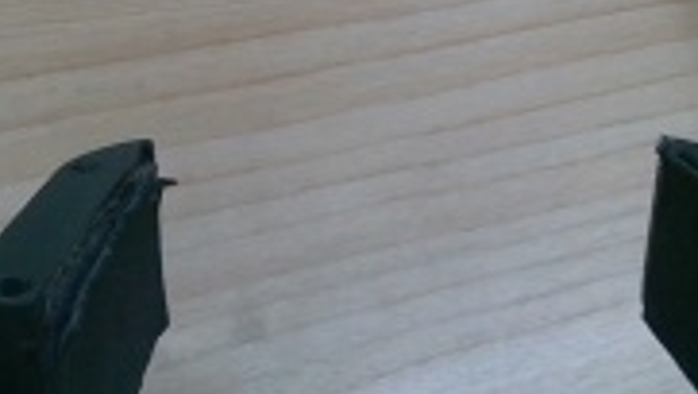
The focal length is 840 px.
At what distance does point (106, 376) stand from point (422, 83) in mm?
111

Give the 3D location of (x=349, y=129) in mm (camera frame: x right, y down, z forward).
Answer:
(0, -14, 167)

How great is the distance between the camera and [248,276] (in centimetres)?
14.9

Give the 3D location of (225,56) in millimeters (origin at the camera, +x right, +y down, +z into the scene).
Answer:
(-26, -29, 171)

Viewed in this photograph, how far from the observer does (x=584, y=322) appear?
0.156 metres

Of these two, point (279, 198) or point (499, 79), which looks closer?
point (279, 198)

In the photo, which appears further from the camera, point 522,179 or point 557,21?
point 557,21

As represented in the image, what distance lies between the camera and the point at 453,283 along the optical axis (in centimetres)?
15.5

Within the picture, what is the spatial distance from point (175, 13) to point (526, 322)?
0.094 m

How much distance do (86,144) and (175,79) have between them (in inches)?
0.89

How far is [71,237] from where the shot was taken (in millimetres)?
77

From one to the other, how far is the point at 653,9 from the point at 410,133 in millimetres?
73

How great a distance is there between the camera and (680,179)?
9.5 centimetres

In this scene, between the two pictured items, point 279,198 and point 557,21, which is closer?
point 279,198

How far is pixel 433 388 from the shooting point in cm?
14.5

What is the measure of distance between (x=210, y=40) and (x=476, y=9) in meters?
0.061

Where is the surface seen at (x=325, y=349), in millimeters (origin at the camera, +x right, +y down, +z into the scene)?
(-4, 26, 145)

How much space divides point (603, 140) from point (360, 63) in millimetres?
53

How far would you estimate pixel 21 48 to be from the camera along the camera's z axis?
0.538 feet

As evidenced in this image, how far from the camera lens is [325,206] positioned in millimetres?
158

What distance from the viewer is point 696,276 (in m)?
0.092
